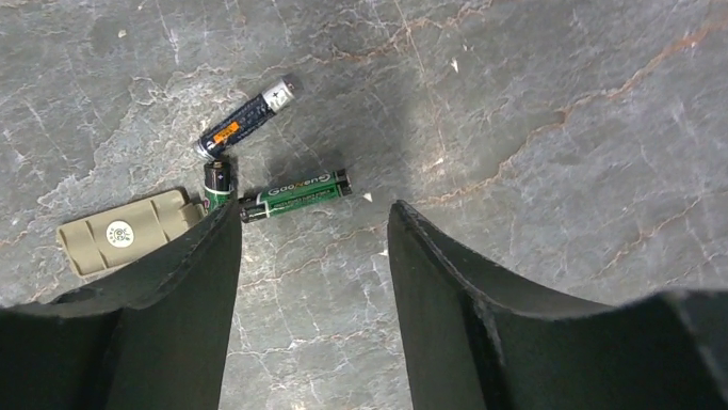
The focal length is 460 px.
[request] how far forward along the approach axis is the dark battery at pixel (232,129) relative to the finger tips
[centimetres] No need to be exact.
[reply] 3
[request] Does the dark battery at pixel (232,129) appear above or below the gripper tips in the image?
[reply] above
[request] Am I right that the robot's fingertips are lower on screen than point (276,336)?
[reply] no
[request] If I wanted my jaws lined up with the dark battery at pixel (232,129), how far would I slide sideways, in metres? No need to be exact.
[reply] left 0.03
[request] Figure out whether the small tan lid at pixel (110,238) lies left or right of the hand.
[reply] left
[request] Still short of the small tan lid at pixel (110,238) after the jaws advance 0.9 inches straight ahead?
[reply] no
